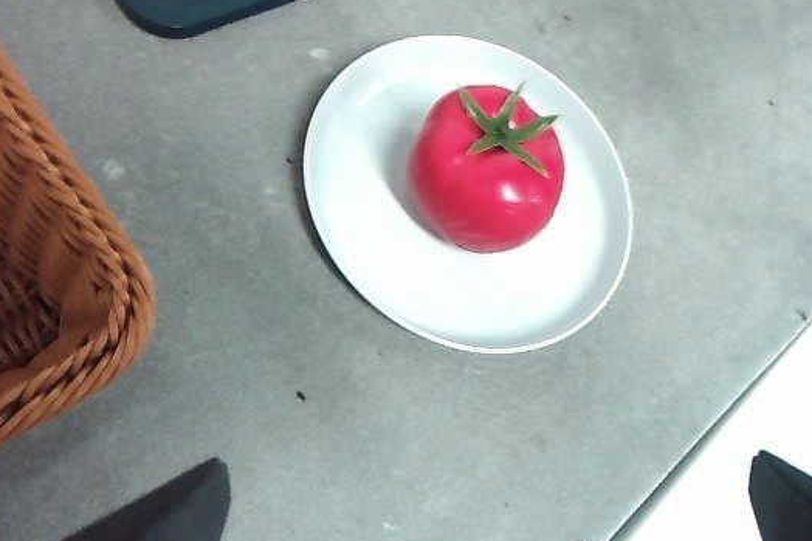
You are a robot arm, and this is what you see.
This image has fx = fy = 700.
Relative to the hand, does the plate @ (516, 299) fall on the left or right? Right.
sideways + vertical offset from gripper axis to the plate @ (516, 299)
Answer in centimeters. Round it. 1 cm right / 6 cm down.
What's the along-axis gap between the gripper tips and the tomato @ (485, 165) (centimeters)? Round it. 23 cm.
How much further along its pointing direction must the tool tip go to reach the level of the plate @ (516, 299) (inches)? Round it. 10 in.
